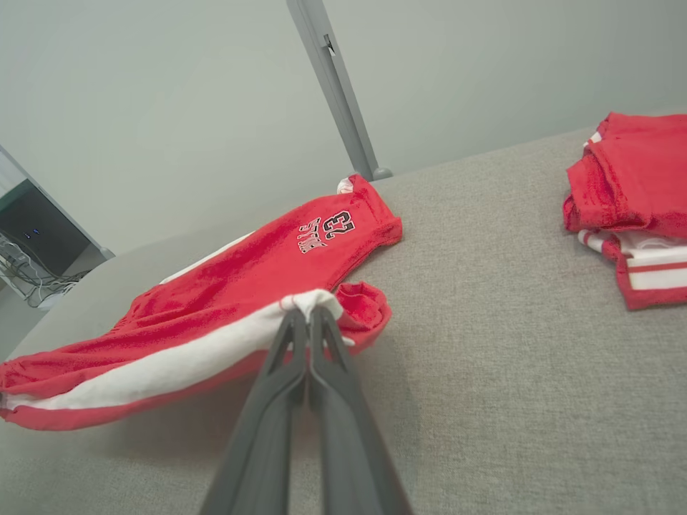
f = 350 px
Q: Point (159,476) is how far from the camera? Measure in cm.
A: 23.7 cm, roughly.
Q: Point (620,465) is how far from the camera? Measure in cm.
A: 16.0 cm, roughly.
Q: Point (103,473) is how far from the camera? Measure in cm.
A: 25.7 cm, roughly.
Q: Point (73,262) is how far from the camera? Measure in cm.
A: 203.6 cm, roughly.
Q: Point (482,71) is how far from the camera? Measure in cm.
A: 63.1 cm, roughly.
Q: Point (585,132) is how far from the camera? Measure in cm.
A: 40.0 cm, roughly.
